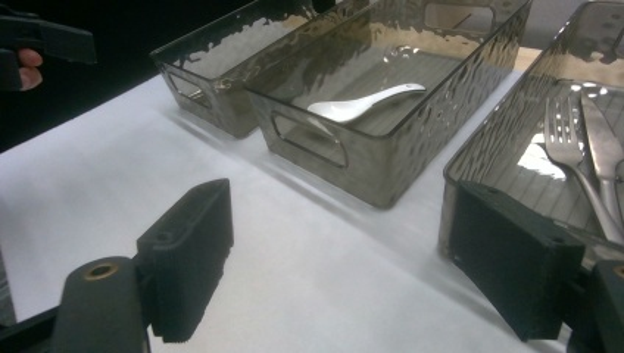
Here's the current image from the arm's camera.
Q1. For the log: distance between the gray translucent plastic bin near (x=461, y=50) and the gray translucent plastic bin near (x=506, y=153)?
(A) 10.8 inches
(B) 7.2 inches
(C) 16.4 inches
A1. B

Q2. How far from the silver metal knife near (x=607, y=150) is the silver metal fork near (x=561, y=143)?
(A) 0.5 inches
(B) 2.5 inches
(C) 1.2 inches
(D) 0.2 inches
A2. C

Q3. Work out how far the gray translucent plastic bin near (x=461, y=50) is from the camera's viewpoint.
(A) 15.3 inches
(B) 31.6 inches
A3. A

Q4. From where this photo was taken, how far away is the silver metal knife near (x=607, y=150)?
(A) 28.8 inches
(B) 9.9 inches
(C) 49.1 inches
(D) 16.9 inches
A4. B

